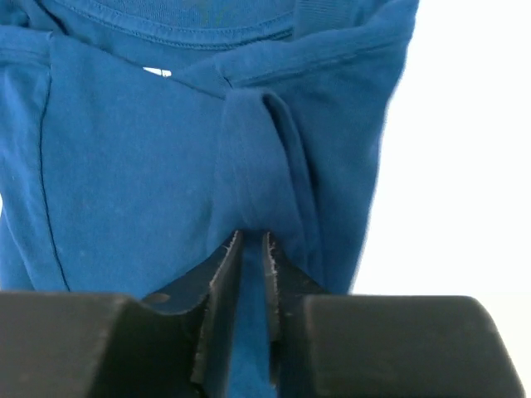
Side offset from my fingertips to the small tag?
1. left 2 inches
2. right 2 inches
1.
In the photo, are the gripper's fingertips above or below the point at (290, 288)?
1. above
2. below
1.
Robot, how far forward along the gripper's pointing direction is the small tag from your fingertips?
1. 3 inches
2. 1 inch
1.
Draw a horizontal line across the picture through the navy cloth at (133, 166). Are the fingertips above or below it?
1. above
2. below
2.
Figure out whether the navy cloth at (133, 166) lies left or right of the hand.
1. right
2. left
2.
